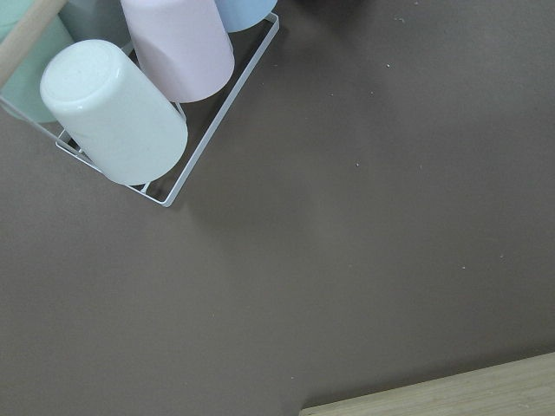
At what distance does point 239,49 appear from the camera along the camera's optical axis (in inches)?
16.60

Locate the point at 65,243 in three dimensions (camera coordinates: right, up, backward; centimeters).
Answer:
(-20.5, -3.2, -38.8)

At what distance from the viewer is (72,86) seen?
24.4 centimetres

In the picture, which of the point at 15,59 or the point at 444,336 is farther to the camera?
the point at 444,336

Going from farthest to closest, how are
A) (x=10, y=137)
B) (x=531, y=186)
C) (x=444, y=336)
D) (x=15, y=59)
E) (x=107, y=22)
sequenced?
1. (x=10, y=137)
2. (x=531, y=186)
3. (x=444, y=336)
4. (x=107, y=22)
5. (x=15, y=59)

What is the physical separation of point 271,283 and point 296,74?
0.213m

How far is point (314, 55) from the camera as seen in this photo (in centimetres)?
41.7

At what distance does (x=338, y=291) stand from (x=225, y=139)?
184 mm

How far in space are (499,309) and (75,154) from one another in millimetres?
424

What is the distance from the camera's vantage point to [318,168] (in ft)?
1.281

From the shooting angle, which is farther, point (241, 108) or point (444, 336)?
point (241, 108)

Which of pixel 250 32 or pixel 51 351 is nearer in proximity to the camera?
pixel 51 351

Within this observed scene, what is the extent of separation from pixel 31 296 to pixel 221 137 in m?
0.235

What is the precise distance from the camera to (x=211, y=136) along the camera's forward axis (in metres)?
0.401

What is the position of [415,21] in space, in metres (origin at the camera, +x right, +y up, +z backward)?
(0.143, 0.197, -0.419)

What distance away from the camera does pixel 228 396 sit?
0.351 meters

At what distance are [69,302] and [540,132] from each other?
475mm

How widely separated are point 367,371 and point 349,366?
0.016 metres

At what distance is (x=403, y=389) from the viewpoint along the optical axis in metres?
0.338

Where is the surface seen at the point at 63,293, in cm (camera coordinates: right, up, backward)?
(-20.1, -7.8, -37.8)

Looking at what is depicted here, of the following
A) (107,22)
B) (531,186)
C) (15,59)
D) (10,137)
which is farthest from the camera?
(10,137)

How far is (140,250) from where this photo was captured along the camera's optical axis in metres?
0.383

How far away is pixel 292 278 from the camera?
36.9cm
